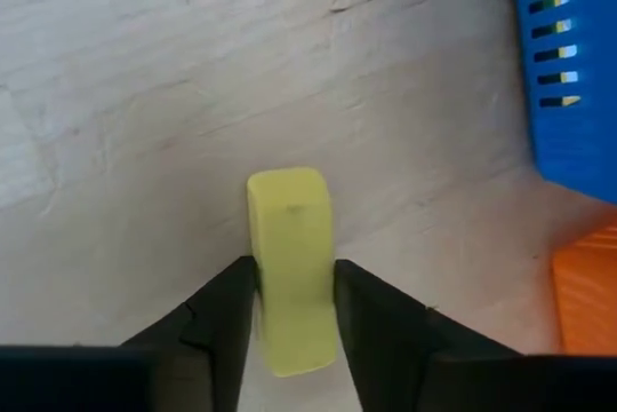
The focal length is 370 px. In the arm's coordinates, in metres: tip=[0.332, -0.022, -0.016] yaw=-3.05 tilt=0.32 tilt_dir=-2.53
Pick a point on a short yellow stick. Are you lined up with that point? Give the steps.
Short yellow stick: at (289, 247)
Where the gripper would land: (291, 274)
Offset right in the picture ≈ -0.005 m
Offset up in the picture ≈ 0.012 m
Picture right, in the arm's axes = (cos(yaw), sin(yaw)) = (cos(-3.05), sin(-3.05)) = (-0.996, -0.091)
Picture up, in the arm's axes = (-sin(yaw), cos(yaw)) = (0.091, -0.996)
Move = offset right * picture right + offset up * picture up = -0.005 * (-0.996, -0.091) + 0.012 * (0.091, -0.996) = (0.006, -0.011) m
New position = tip + move = (0.332, -0.022) + (0.006, -0.011) = (0.338, -0.033) m
Length of the move = sqrt(0.006^2 + (-0.011)^2) = 0.013 m
Lined up (within 0.02 m)? 0.013 < 0.02, so yes
